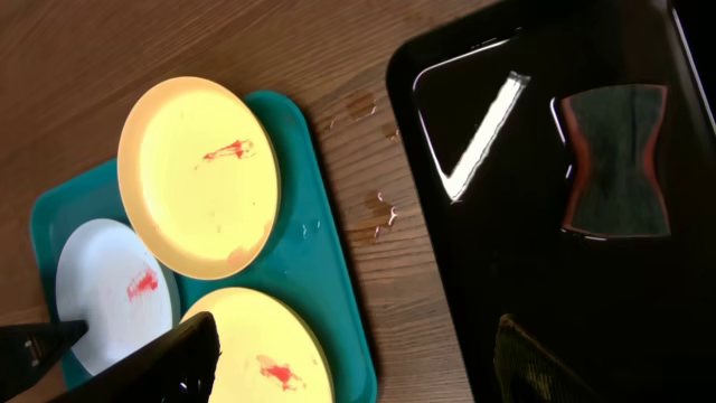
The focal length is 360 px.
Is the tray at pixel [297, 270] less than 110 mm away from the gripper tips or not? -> Nope
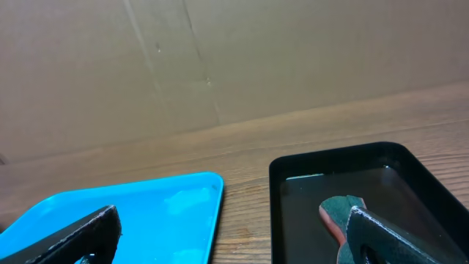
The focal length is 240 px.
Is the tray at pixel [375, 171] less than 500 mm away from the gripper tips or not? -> Yep
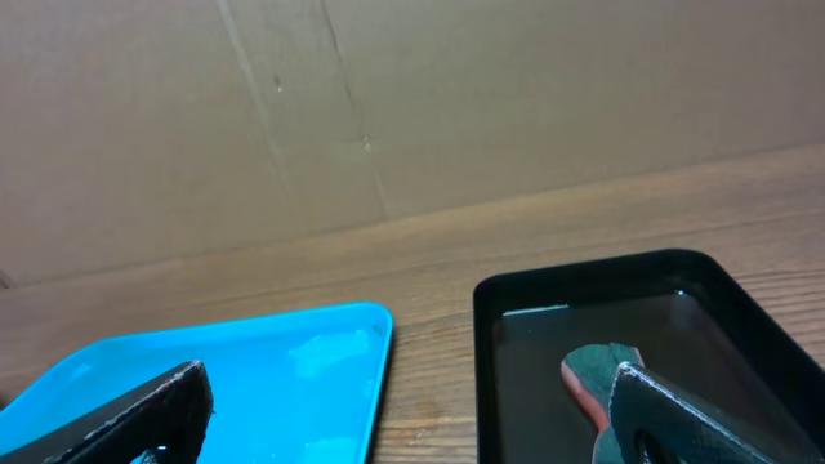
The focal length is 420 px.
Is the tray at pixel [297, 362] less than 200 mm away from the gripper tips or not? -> Nope
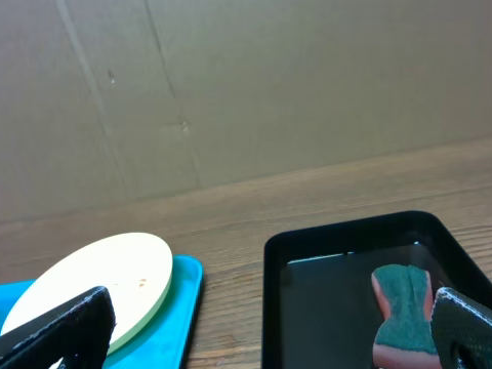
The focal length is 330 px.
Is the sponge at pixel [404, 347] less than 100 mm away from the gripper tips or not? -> Nope
